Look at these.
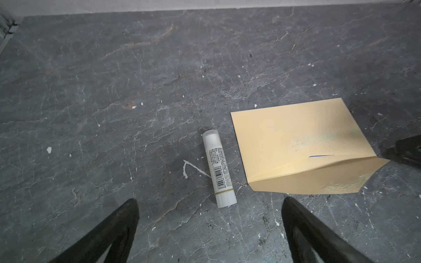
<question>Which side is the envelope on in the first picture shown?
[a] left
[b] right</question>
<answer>b</answer>
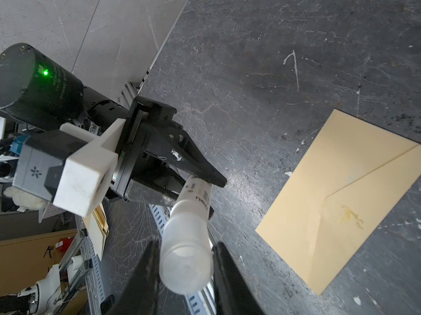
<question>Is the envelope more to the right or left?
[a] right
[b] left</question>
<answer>a</answer>
